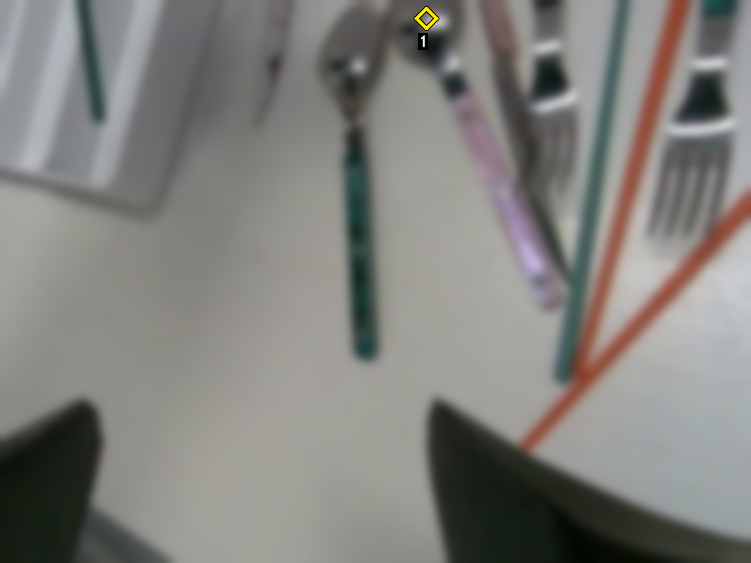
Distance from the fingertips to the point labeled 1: 275 millimeters.
